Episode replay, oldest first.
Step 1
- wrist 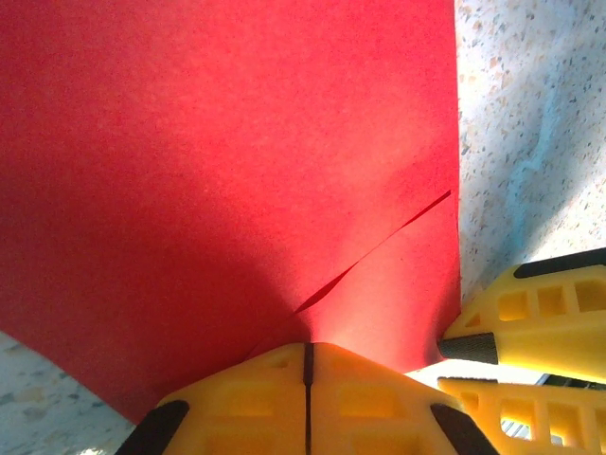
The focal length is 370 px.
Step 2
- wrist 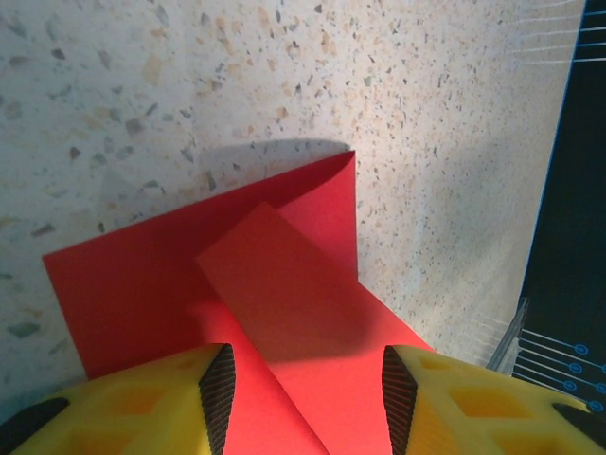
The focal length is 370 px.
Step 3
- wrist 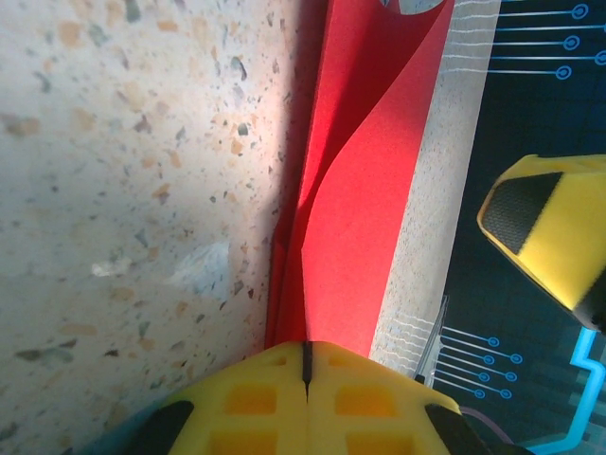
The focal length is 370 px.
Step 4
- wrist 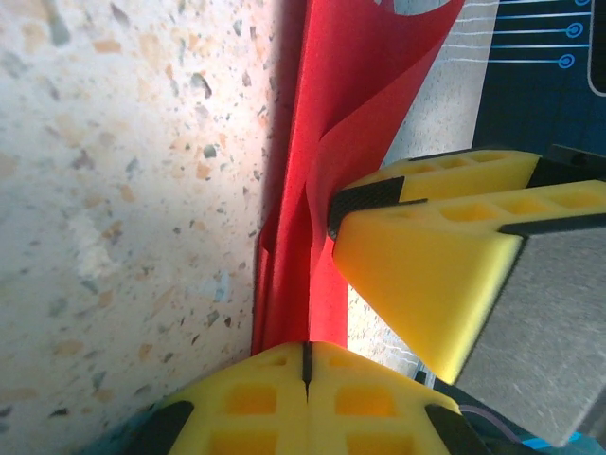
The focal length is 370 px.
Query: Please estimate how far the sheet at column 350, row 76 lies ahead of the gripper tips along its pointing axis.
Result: 3.4 cm
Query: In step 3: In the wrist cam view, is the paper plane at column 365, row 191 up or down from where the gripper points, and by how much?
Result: 3.0 cm up
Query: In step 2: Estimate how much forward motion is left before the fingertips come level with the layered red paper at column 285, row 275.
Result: 1.6 cm
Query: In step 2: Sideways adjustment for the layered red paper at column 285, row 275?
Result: 0.6 cm left
